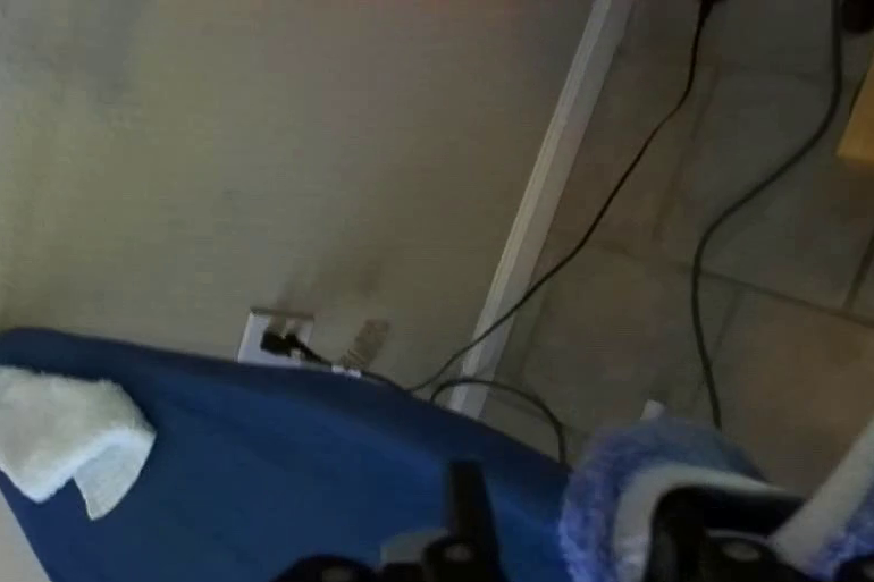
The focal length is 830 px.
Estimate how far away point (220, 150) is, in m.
0.917
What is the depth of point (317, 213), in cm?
104.6
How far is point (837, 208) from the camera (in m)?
1.189
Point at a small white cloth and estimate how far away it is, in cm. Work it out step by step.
Position in the image: (61, 437)
Opposite edges: (41, 502), (79, 379)
Apparent size = √((79 - 41)² + (502 - 379)²) = 129 px
True size ≈ 11.2 cm
Depth = focal length · true size / apparent size = 830 · 11.2 / 129 = 72.1 cm
